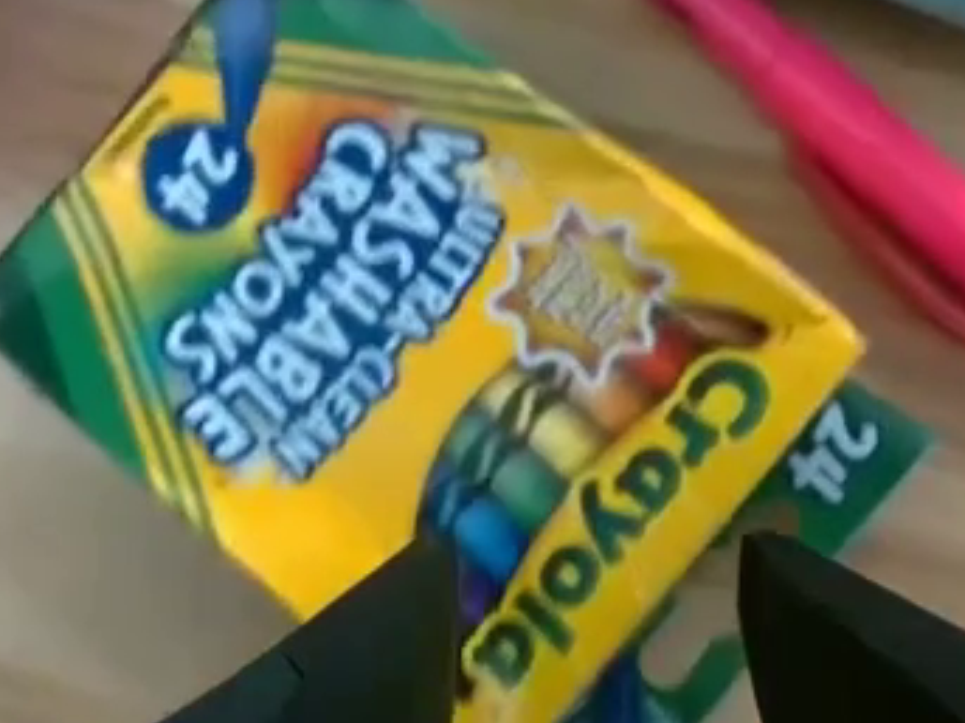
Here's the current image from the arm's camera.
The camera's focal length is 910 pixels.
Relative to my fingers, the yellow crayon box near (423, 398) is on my left.
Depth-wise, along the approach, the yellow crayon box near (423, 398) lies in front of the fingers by 0.3 inches.
